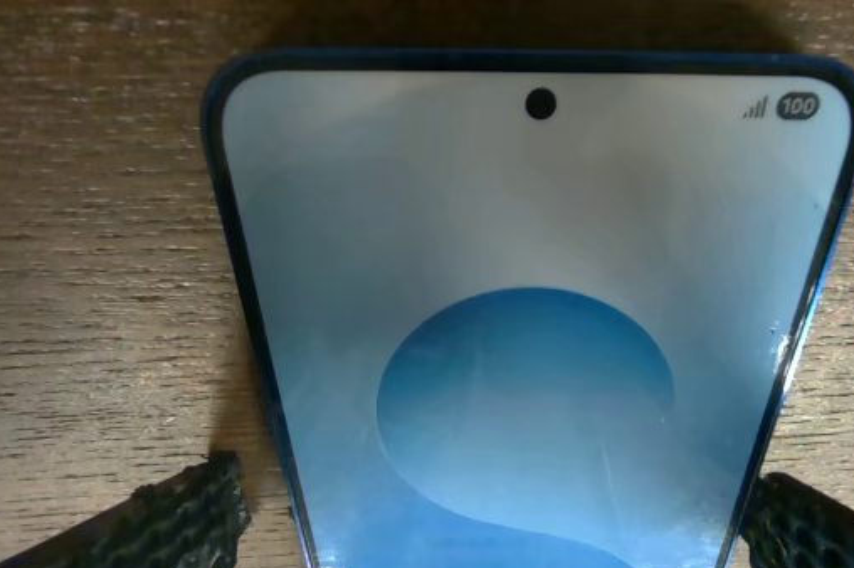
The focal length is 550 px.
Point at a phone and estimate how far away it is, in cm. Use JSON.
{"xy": [530, 226], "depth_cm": 6.8}
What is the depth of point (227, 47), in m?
0.065
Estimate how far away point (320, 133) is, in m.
0.062
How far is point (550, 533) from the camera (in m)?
0.094
